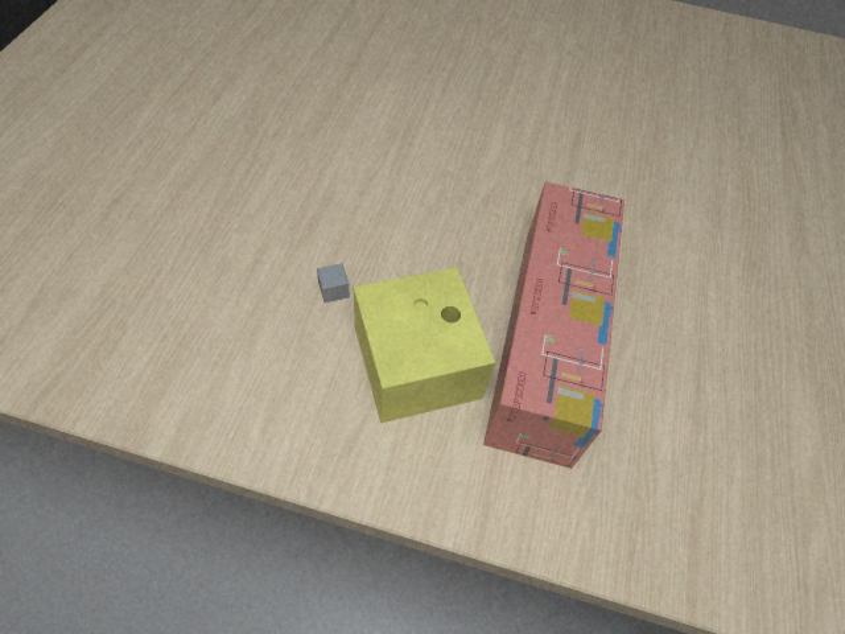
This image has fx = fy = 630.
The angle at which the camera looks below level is 57°.
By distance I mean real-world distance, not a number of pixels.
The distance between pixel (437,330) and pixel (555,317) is 9.5 cm.
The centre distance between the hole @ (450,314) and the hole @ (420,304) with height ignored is 2.6 cm.
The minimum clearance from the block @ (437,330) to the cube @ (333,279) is 3.4 cm.
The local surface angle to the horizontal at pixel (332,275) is 0°.
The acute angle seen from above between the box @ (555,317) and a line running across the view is 76°.
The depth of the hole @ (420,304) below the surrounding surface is 0.5 cm.
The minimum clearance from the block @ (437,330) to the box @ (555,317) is 0.8 cm.
